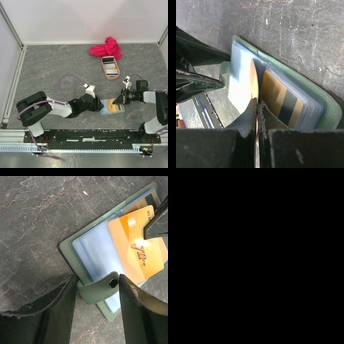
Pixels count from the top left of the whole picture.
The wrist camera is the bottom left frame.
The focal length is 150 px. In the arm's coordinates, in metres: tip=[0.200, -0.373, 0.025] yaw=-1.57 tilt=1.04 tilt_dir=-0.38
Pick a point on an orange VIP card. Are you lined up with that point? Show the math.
Orange VIP card: pixel (132, 256)
Spot straight below the gripper: (97, 278)
Offset right in the picture ≈ 0.052 m
Offset up in the picture ≈ 0.022 m
Picture right, in the arm's axes = (cos(yaw), sin(yaw)) = (cos(-1.57), sin(-1.57)) = (0.001, -1.000)
Picture up, in the arm's axes = (-sin(yaw), cos(yaw)) = (1.000, 0.001)
Move = offset right × picture right + offset up × picture up = 0.052 × (0.001, -1.000) + 0.022 × (1.000, 0.001) = (0.022, -0.052) m
Goal = tip + move = (0.200, -0.373) + (0.022, -0.052) = (0.222, -0.425) m
Length of the move = √(0.022² + (-0.052)²) = 0.056 m
Lined up (within 0.02 m)? 0.056 ≥ 0.02, so no
